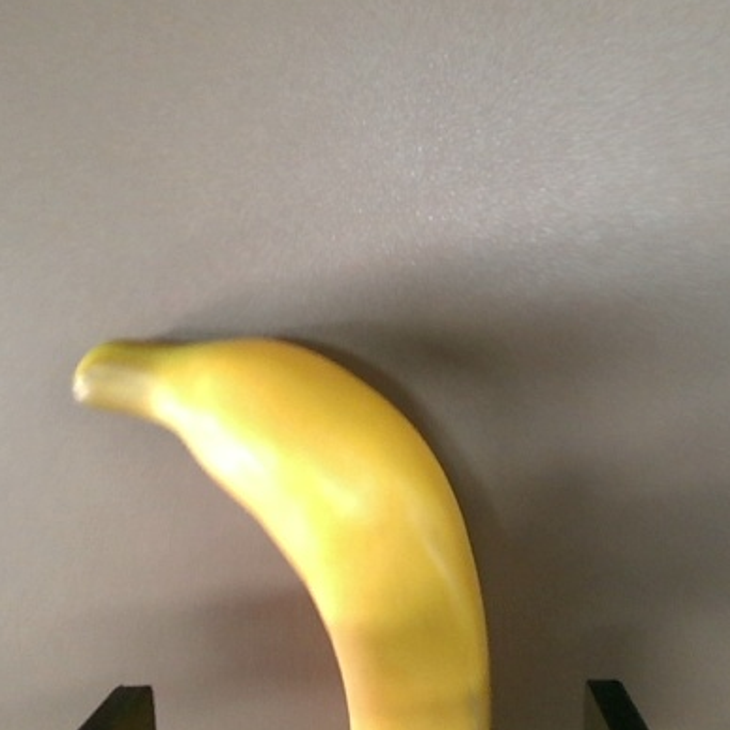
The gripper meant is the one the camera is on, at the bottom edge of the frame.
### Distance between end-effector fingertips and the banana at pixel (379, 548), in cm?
Around 4.0 cm to the banana at pixel (379, 548).

